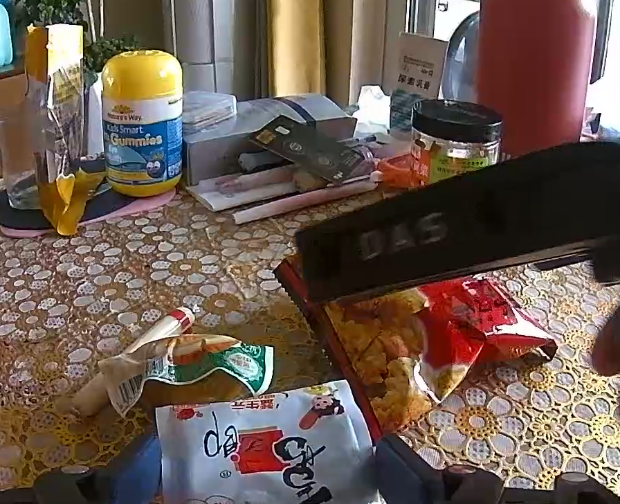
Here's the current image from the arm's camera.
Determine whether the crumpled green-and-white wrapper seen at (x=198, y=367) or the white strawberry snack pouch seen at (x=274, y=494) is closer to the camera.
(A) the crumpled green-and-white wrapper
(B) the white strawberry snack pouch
B
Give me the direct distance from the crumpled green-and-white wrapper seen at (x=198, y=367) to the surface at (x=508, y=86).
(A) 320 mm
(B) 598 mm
A
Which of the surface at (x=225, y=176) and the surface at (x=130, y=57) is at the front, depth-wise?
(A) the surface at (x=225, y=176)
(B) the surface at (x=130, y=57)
B
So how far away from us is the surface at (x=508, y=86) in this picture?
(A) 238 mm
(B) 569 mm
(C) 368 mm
C
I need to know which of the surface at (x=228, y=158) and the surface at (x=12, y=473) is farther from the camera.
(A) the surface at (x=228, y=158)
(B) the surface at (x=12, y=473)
A
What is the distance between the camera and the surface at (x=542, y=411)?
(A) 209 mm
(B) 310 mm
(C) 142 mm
A
